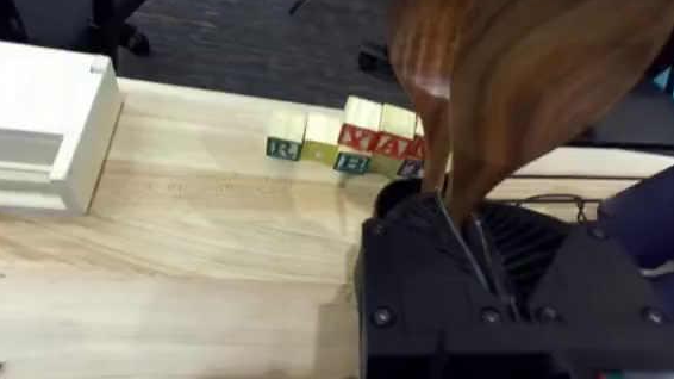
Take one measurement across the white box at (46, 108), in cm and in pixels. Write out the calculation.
Actual span ~ 12.0 cm
Edges: (40, 211), (51, 49)
Span in pixels = sqrt((51 - 40)**2 + (211 - 49)**2) = 162 px
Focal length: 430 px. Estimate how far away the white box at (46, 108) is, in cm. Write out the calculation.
Depth = focal length * actual span / span in pixels = 430 * 12.0 / 162 = 31.9 cm
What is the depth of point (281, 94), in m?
1.568
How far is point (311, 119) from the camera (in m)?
0.379
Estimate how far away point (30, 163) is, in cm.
28.6
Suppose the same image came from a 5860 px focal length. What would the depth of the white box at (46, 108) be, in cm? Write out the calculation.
Depth = focal length * actual span / span in pixels = 5860 * 12.0 / 162 = 434.1 cm
